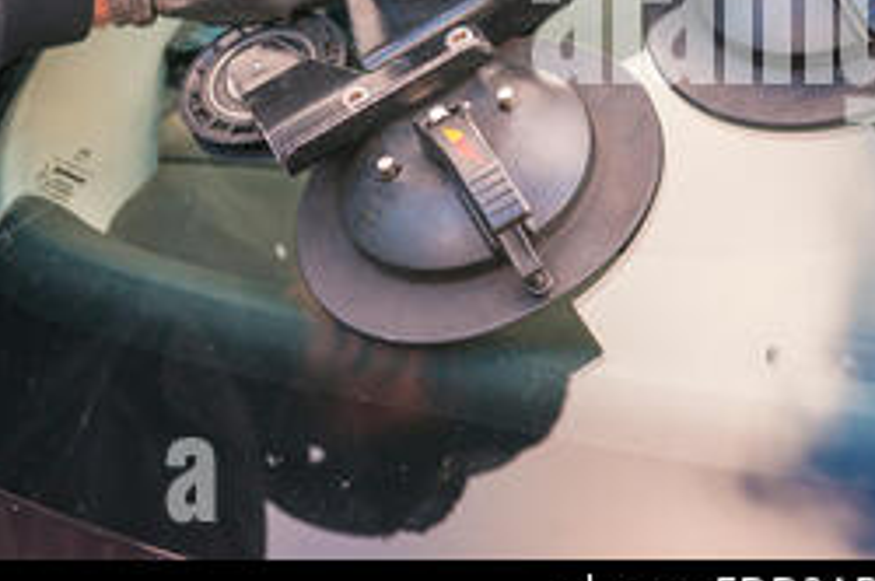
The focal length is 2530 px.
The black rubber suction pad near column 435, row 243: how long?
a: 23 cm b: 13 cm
b
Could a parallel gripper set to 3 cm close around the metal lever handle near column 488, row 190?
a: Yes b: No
a
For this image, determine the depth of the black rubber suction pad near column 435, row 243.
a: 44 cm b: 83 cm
b
